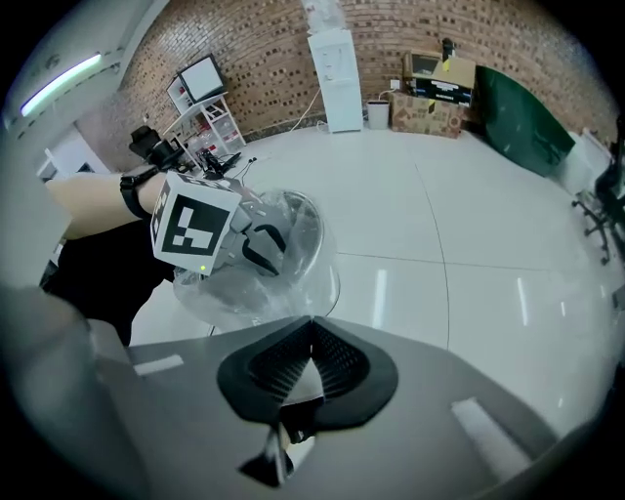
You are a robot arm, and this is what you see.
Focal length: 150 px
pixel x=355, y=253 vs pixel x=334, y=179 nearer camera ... Pixel x=355, y=253
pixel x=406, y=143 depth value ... 32.7 inches
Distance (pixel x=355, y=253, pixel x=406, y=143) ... 38.8 inches
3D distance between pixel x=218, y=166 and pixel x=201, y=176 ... 19.9 inches
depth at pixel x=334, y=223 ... 23.4 inches
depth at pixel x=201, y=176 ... 59.4 inches
